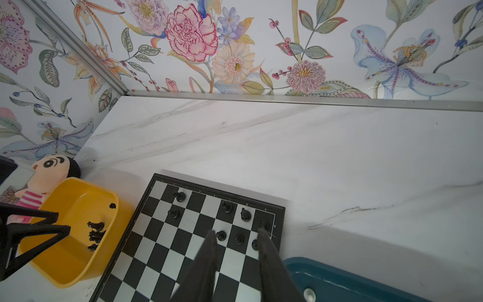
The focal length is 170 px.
**Question:** How far to the side of the end effector does the board near (161,240) lie? Tell me briefly.
**Answer:** 14.0 centimeters to the left, approximately.

**Question:** How do I reposition the tool tip sideways and up or down so it's aimed at the dark blue oblong plastic tray near (336,285)? Answer in a sentence.
**Answer:** Move 14.8 centimeters to the right and 19.5 centimeters down to align with the dark blue oblong plastic tray near (336,285).

**Question:** How much further along its pointing direction must the tool tip go to reach the level of the board near (161,240)? Tell me briefly.
**Answer:** About 15.5 centimeters.

**Question:** What is the up/down distance the TCP must travel in the tool frame to align with the board near (161,240)? Tell me briefly.
**Answer:** Approximately 22.1 centimeters down.

**Question:** distance camera the dark blue oblong plastic tray near (336,285)
Tell me briefly.
**Answer:** Depth: 24.4 centimeters.

